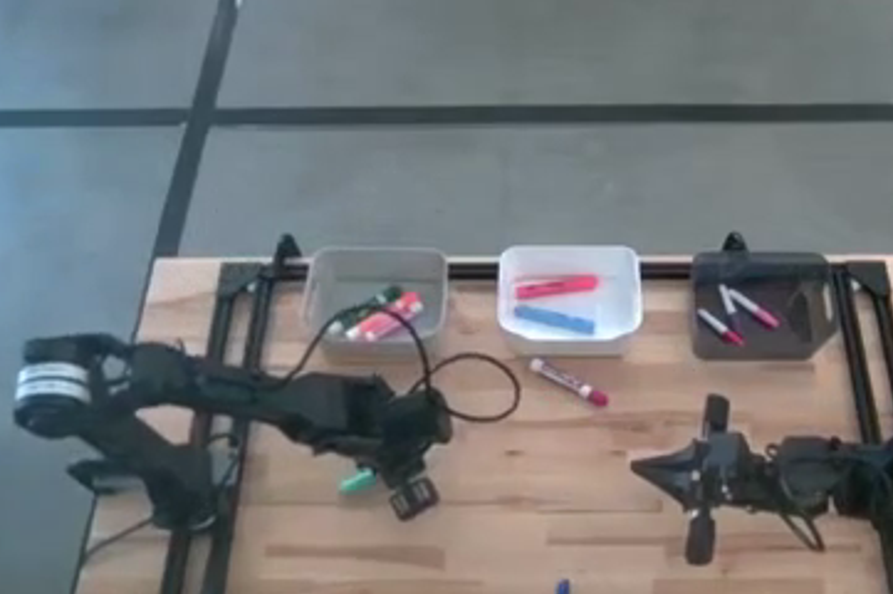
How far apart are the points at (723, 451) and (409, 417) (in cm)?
33.6
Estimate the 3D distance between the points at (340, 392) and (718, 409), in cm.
42.0
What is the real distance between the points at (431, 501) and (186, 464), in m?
0.284
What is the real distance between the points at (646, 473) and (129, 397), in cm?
53.3
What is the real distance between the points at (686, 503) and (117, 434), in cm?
59.1
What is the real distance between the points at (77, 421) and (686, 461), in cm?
60.4
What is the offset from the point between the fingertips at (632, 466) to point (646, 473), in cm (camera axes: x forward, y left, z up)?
-1.4, -1.5, -0.7
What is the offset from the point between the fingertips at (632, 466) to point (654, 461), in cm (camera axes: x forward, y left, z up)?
-1.1, -2.4, 0.7
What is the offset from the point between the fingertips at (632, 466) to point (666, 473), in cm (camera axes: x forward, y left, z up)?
-2.3, -3.6, -0.6
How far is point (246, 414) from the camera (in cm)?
77.0
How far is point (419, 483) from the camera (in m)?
0.957
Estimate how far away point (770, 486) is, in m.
0.852
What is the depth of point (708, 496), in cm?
87.6
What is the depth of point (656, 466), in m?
0.905
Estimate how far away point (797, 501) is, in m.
0.816
